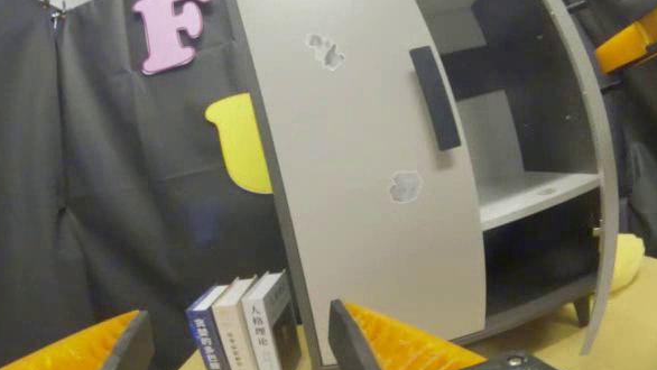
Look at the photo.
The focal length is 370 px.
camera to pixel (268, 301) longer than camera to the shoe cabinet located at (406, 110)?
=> yes
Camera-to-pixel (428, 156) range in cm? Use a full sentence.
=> Pixel (428, 156) lies at roughly 46.0 cm from the camera.
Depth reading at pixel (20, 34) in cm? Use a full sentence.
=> The distance between the lens and pixel (20, 34) is 74.4 cm.
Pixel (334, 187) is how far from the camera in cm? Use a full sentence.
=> The depth of pixel (334, 187) is 47.8 cm.
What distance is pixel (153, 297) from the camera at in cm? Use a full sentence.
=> The z-distance from the camera to pixel (153, 297) is 105.4 cm.
